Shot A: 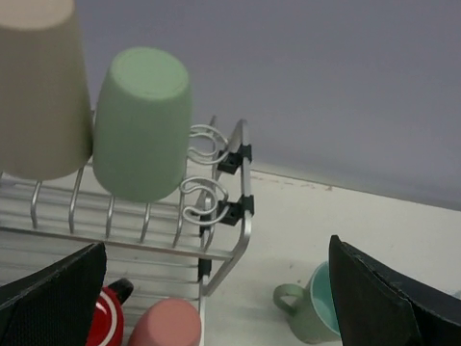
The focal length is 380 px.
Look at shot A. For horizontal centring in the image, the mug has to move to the right.
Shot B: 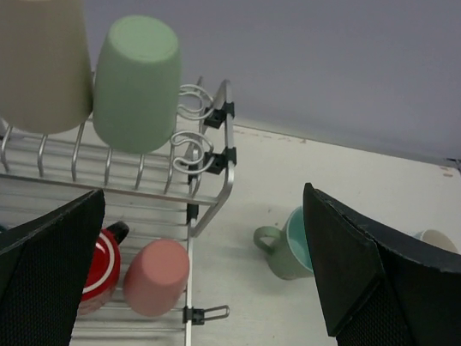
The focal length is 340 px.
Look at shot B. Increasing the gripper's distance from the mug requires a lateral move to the right.
